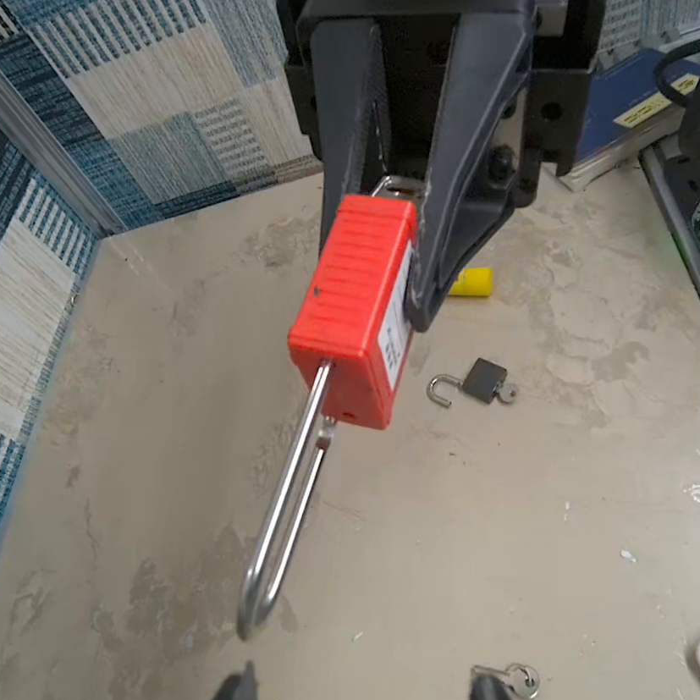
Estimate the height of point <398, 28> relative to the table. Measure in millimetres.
353 mm
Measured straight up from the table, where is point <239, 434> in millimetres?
0 mm
